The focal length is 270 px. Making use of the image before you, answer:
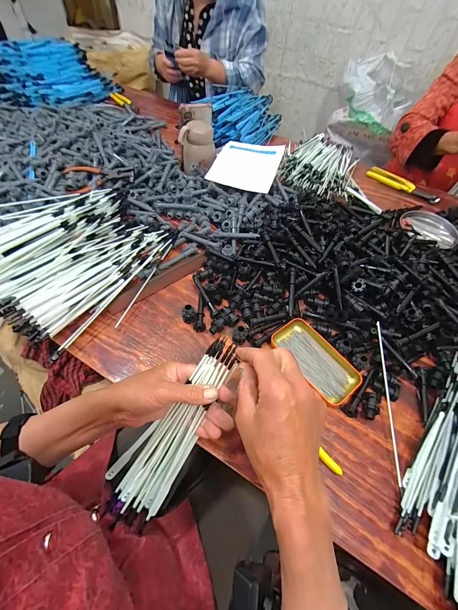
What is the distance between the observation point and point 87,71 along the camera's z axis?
117.9 cm

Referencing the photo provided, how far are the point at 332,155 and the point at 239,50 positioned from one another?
0.720m

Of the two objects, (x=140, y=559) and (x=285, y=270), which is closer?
(x=140, y=559)

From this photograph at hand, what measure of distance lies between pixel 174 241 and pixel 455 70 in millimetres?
1116

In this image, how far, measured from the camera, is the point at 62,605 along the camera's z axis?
191 mm

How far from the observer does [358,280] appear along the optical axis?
49.8 cm

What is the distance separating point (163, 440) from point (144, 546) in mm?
147

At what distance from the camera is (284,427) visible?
228mm

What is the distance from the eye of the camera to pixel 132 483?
378 mm

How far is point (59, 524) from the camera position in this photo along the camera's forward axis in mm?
229

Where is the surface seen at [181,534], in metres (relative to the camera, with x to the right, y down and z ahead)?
(-0.081, 0.390, 0.459)

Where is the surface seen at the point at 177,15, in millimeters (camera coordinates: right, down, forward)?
(-224, -1259, 1171)

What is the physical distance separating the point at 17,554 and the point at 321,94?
226.2 centimetres

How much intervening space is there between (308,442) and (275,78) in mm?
2216

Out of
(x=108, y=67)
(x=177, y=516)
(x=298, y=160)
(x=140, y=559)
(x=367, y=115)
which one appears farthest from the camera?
(x=108, y=67)

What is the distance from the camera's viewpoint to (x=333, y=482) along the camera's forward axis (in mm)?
360

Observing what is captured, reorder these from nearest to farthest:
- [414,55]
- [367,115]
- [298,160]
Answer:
[298,160]
[367,115]
[414,55]

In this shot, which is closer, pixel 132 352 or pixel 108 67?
pixel 132 352

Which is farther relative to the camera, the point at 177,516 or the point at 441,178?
the point at 441,178

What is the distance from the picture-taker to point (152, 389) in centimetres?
30.6

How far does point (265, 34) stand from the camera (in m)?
1.115

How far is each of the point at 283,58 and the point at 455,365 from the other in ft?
6.622

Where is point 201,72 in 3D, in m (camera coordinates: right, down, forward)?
(-0.104, -0.874, 1.013)
